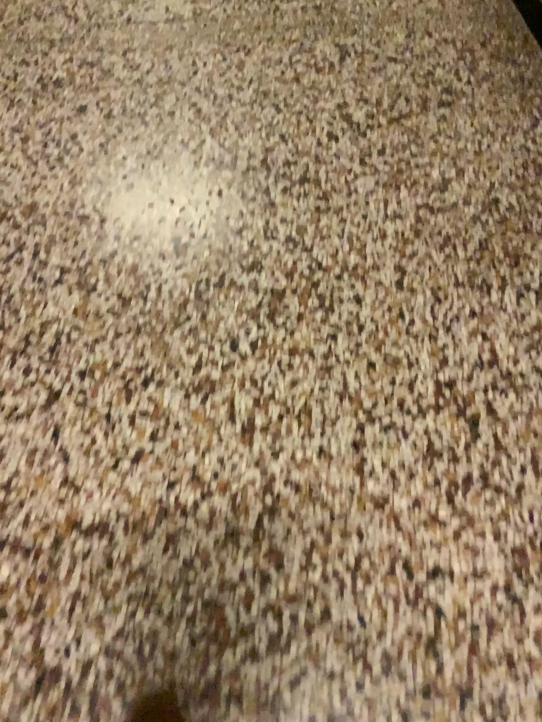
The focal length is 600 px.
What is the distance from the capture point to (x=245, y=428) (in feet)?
3.91

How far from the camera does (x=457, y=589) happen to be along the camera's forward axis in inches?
41.5

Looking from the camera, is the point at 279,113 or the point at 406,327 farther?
the point at 279,113

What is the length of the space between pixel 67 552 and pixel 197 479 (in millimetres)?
259

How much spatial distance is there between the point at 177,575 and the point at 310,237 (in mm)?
824

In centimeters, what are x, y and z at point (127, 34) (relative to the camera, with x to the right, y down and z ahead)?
(-44, -98, 184)

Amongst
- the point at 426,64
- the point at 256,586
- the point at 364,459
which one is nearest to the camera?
the point at 256,586

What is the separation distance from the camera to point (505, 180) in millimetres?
1586

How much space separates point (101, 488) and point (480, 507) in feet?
2.33

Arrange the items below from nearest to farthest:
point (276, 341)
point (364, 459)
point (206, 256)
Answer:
1. point (364, 459)
2. point (276, 341)
3. point (206, 256)

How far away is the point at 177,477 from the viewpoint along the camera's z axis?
1138 millimetres

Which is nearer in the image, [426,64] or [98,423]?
[98,423]

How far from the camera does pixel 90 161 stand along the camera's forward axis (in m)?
1.55

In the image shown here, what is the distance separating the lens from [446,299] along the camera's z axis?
4.50 ft

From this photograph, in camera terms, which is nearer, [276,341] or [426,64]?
[276,341]

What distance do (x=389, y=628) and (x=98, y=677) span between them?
48cm

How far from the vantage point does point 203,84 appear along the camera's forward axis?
1.74 meters

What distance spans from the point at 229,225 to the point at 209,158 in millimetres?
243

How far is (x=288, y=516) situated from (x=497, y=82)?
57.9 inches

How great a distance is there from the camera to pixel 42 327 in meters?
1.29

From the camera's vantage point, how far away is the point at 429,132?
65.8 inches

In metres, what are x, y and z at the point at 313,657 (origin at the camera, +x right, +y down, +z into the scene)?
(0.07, 0.50, 0.99)

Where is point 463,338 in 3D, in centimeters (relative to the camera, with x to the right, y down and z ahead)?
(43, -3, 132)
